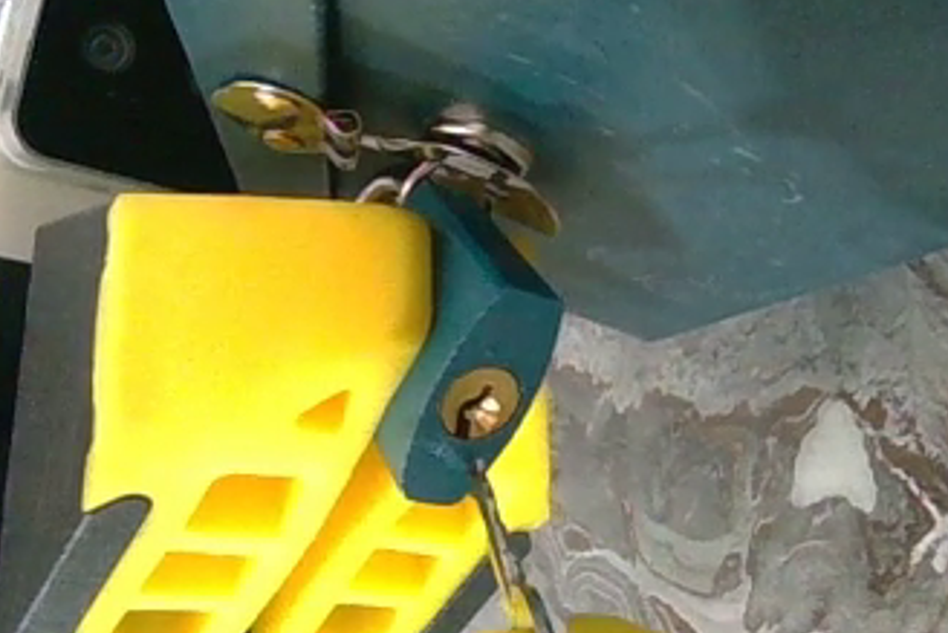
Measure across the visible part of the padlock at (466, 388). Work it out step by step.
Real size: about 3.0 cm
Edges: (454, 500), (487, 216)
Size in the image = sqrt((487 - 454)^2 + (500 - 216)^2) = 286 px
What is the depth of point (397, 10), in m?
0.09
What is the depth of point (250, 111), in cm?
11.9
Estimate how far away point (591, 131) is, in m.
0.10
